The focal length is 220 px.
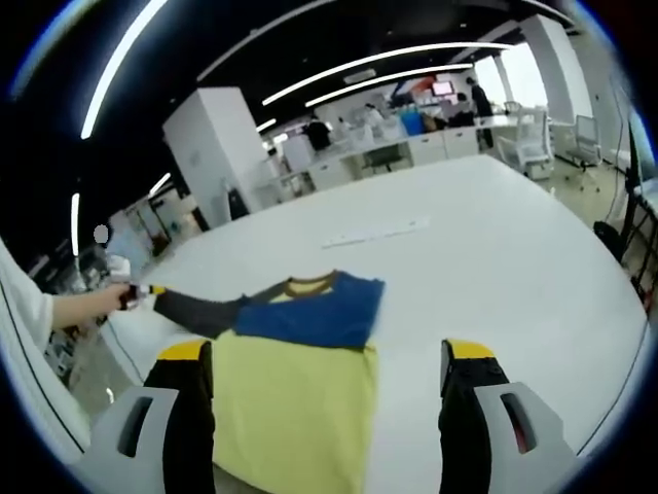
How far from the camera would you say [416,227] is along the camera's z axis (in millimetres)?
520

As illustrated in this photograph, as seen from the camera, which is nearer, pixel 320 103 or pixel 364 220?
pixel 364 220

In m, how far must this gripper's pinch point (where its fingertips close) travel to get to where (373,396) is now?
0.170

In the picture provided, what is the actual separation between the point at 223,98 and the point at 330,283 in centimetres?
351.9

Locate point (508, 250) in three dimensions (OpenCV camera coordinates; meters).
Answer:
(0.358, 0.006, 0.317)

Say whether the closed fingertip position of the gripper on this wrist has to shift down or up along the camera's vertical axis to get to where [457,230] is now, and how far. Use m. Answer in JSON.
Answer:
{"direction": "up", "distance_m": 0.097}

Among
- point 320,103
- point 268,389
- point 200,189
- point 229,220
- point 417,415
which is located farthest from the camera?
point 320,103

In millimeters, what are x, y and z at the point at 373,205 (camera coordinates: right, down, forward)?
(169, -149, 744)

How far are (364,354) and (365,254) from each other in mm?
269

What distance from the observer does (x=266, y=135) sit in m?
7.178

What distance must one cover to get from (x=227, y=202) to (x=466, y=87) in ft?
29.418

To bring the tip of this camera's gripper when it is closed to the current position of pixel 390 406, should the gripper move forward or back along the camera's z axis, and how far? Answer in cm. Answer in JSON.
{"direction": "forward", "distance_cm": 7.8}

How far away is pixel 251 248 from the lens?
84.9 cm

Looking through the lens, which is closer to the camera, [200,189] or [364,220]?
[364,220]

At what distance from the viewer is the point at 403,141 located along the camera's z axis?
6.709ft

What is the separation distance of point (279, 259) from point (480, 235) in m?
0.556

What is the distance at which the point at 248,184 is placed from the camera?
2.885m

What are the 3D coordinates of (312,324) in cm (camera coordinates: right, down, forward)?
(-2.4, 13.7, 37.4)

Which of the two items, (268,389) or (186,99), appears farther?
(186,99)

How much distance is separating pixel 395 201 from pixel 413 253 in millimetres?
320

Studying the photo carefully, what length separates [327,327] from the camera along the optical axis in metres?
0.353

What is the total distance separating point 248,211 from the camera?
2.959m

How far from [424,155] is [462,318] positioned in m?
2.214

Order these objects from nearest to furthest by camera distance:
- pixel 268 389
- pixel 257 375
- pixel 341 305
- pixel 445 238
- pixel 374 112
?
pixel 268 389 < pixel 257 375 < pixel 341 305 < pixel 445 238 < pixel 374 112

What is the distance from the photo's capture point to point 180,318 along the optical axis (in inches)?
19.53

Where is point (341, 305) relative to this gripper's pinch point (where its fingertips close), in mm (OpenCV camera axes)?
(19, 49, 262)

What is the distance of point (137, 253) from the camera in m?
5.381
